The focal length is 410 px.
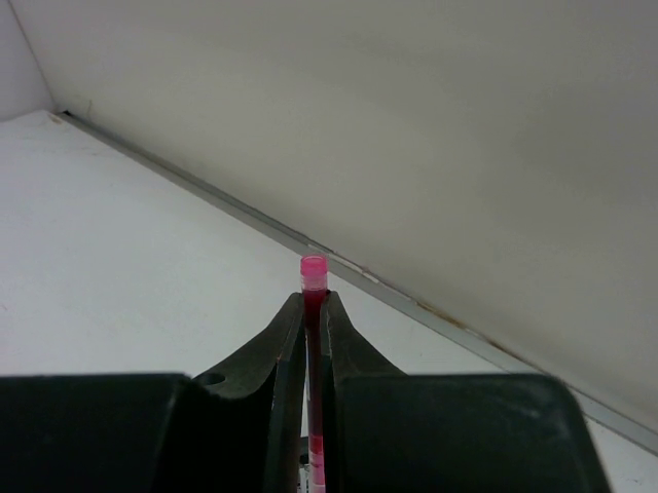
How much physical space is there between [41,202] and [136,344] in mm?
302

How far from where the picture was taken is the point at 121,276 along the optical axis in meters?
0.495

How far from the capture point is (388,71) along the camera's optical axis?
1.229ft

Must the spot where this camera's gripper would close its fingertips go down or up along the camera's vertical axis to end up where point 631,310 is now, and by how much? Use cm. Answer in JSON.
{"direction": "down", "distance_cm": 3.7}

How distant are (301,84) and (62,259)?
0.368 metres

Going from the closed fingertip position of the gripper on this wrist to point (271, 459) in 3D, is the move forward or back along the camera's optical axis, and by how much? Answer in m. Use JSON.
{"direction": "back", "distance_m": 0.090}

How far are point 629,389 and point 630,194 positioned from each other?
0.226 metres

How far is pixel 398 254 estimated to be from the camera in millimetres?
497

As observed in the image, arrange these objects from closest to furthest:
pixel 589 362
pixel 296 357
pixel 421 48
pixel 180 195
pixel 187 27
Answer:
pixel 296 357
pixel 421 48
pixel 589 362
pixel 187 27
pixel 180 195

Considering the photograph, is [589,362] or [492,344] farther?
[492,344]

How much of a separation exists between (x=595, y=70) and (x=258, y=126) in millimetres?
359

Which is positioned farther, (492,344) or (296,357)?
(492,344)

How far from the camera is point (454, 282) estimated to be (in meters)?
0.473

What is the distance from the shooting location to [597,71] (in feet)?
0.938

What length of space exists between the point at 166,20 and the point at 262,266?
0.326 meters

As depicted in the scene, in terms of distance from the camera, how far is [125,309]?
464 mm

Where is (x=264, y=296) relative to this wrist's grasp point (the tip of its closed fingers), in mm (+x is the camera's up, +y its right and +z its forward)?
(-38, -75, 344)

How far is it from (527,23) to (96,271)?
51.7 centimetres

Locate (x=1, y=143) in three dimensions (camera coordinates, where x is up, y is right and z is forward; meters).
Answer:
(0.177, -0.548, 0.668)

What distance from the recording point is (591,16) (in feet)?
0.892

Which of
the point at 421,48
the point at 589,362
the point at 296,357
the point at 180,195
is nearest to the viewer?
the point at 296,357

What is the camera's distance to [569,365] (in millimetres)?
443

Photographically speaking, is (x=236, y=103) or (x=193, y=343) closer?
(x=193, y=343)

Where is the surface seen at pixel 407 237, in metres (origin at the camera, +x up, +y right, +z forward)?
(0.014, 0.089, 0.475)

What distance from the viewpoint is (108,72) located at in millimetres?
623

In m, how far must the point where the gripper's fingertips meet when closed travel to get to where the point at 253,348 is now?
0.058

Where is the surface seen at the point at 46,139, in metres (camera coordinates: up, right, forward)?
(0.189, -0.486, 0.687)
